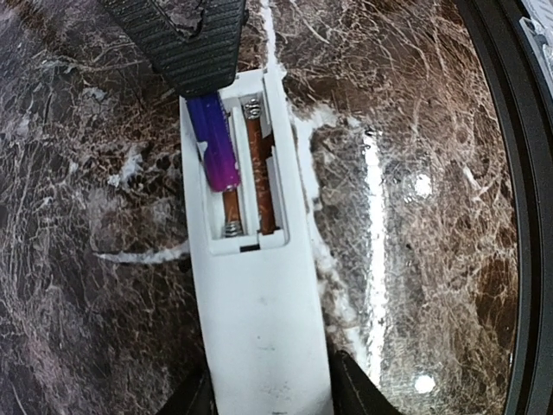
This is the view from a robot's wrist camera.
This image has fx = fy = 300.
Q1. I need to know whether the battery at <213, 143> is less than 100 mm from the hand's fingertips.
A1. Yes.

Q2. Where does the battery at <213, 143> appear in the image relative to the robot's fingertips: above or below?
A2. Above.

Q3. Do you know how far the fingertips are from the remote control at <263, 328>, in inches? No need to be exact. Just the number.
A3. 1

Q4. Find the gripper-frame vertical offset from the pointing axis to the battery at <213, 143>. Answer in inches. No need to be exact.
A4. up by 3

